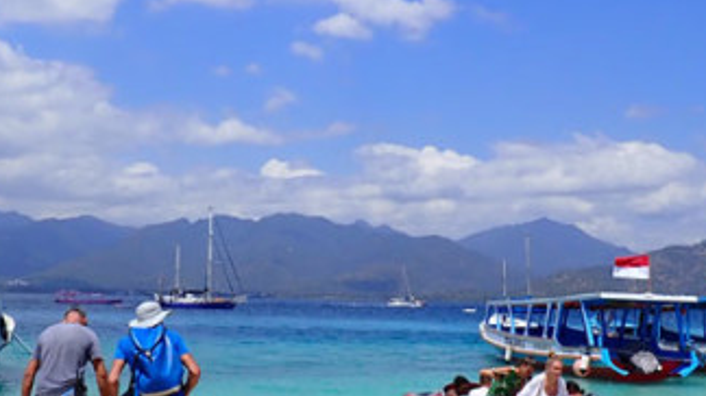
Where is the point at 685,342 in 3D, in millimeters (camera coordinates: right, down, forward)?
(11115, 4913, 34878)

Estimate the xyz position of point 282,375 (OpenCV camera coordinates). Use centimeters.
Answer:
(-255, 634, 3521)

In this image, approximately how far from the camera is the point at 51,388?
27.9ft

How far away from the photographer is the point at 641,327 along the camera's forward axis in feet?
117

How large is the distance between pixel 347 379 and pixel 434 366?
9304 millimetres

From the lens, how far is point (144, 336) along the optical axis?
809cm

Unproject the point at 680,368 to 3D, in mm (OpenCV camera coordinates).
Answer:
(10057, 5315, 31965)

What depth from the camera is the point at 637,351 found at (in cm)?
3279

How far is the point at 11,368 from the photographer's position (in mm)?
34074

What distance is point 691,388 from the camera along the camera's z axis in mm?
31154

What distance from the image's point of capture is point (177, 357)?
8.18m

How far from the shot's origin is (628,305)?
34.2 meters

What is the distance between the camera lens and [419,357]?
4878 centimetres

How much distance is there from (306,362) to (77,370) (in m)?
34.6

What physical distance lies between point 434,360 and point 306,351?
7.29 m

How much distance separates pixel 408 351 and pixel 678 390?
24962 mm

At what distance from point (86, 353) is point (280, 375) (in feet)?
88.6

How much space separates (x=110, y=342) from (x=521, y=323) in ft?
78.0
